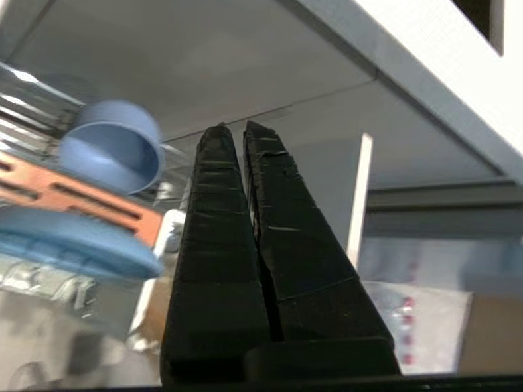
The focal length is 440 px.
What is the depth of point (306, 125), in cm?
58.7
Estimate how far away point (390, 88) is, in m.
0.445
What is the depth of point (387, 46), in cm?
38.0
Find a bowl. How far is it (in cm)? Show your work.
Location: (111, 144)
Edge pixels: (74, 125), (163, 166)
Size in the image = sqrt((163 - 74)**2 + (166 - 125)**2) = 98 px
Actual size ~ 10.1 cm
Distance = focal length * actual size / size in the image = 440 * 10.1 / 98 = 45.3 cm
